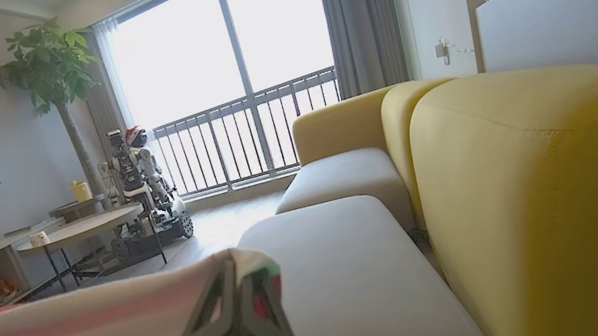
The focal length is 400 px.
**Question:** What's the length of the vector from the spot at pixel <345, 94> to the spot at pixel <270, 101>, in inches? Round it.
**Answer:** 30 inches

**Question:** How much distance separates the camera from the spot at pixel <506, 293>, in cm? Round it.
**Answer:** 61 centimeters

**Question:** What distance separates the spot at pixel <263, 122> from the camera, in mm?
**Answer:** 4138 millimeters

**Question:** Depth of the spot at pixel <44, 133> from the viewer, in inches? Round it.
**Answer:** 131 inches

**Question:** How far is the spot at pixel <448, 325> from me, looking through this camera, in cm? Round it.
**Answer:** 66 centimeters

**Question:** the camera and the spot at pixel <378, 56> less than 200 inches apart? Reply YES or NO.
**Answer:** YES

